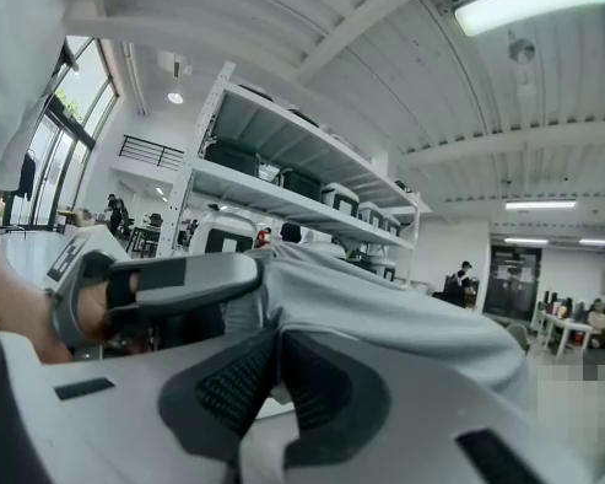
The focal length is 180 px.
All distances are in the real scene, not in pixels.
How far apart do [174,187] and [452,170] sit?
341.2 centimetres

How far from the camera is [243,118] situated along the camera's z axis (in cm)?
88.6

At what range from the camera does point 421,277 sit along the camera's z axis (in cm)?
441.2

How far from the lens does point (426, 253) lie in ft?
14.438

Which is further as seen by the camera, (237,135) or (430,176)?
(430,176)

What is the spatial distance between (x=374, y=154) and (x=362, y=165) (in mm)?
1347

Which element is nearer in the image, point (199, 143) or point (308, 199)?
point (199, 143)

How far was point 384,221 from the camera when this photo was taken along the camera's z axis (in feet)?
5.206

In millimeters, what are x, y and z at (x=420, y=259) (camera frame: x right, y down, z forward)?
(3089, 484, 4510)

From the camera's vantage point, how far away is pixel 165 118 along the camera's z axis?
4668 millimetres

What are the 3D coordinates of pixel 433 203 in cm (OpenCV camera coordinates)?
(270.8, -75.8, 339.9)

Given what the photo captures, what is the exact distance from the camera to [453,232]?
3.916 m

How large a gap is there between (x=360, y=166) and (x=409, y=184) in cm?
225.5

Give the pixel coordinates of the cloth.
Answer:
(379, 299)

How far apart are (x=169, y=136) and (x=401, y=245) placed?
729.1 centimetres

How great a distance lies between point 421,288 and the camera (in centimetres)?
431.2

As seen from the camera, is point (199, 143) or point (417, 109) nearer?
point (199, 143)

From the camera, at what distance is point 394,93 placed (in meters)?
1.466
